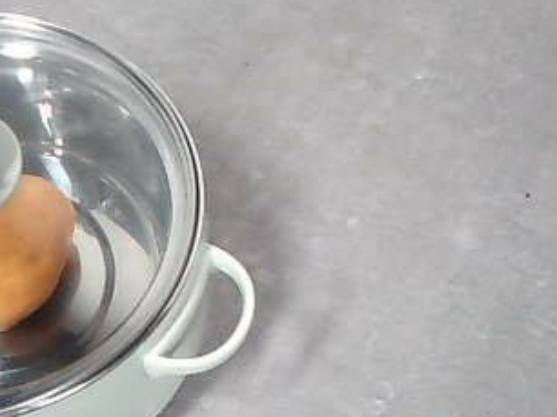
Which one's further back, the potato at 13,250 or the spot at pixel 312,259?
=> the spot at pixel 312,259
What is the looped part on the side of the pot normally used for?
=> It is a handle for holding and lifting the pot.
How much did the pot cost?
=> The photo doesn't show the price, so I can't tell.
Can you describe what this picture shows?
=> A pale pot with a clear lid sits on a grey surface, with a rounded orange-brown item visible inside it.
